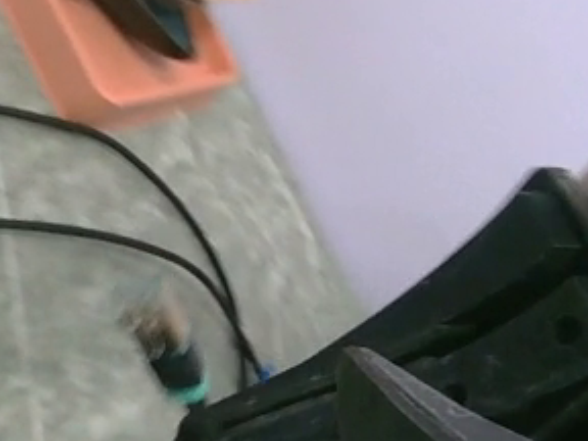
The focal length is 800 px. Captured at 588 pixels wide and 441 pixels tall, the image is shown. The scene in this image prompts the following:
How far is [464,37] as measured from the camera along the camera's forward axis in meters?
0.80

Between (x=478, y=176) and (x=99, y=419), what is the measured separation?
19.36 inches

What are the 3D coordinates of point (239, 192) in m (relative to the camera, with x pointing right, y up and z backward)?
(-0.049, 0.024, -0.717)

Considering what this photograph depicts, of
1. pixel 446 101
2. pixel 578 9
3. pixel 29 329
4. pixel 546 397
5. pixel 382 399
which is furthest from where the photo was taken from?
pixel 446 101

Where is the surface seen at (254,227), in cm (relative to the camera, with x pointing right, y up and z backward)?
(-3.6, -0.7, -71.2)

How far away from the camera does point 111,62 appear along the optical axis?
60.1 centimetres

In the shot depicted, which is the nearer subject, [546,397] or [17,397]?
[546,397]

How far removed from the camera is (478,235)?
0.23 m

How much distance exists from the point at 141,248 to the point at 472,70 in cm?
40.1

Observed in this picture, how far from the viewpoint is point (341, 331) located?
2.531 feet

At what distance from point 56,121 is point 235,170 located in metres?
0.23

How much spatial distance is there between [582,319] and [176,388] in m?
0.10

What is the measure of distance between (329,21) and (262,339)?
1.178ft

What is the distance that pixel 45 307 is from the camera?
1.490 ft

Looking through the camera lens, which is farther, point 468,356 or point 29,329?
point 29,329

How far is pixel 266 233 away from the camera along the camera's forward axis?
2.391 feet

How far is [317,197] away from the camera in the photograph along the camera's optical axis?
87.9cm

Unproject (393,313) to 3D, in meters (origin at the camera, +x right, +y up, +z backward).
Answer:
(0.027, -0.026, -0.230)

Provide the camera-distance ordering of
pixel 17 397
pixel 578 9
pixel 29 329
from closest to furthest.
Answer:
pixel 17 397
pixel 29 329
pixel 578 9

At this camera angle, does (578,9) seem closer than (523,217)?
No

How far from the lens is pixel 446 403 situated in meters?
0.12

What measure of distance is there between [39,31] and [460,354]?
16.46 inches

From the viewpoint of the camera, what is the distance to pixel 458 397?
21.2 cm
